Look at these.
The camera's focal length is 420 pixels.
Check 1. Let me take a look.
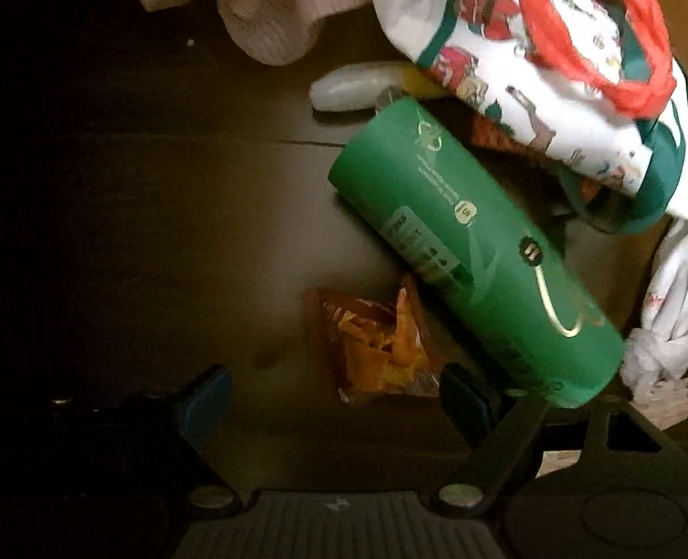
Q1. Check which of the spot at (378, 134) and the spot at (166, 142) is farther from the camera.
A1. The spot at (166, 142).

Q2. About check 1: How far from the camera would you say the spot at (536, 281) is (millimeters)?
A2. 134 mm.

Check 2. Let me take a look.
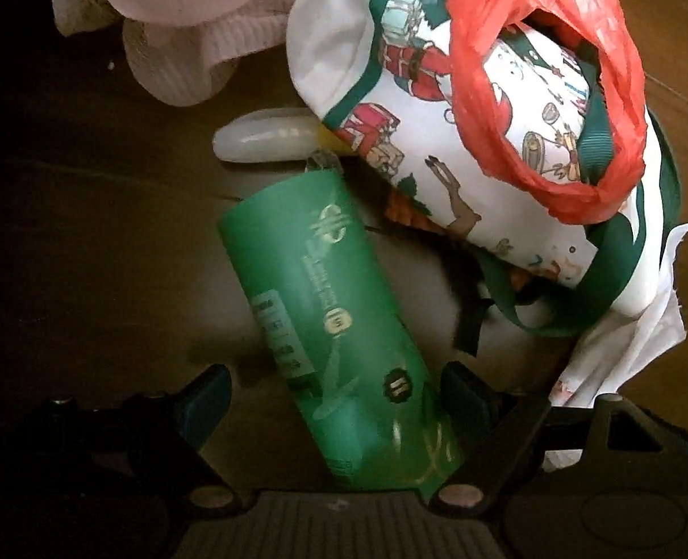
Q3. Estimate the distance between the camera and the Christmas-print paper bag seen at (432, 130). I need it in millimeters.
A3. 126 mm.

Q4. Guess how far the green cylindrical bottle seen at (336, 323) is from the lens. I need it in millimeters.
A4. 120 mm.

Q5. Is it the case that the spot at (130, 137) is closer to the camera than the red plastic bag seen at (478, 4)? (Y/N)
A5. N.

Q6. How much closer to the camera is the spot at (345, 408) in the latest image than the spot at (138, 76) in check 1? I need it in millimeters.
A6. 59 mm.

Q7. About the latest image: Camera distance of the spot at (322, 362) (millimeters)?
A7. 121 mm.

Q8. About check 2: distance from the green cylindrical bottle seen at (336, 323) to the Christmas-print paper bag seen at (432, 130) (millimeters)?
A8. 66 mm.

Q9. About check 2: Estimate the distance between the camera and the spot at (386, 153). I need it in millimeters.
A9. 130 mm.

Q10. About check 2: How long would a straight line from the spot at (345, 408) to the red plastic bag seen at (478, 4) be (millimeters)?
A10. 122 mm.

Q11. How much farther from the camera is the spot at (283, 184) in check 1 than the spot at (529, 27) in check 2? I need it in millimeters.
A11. 52 mm.

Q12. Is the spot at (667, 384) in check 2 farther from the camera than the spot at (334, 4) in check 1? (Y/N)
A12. Y.

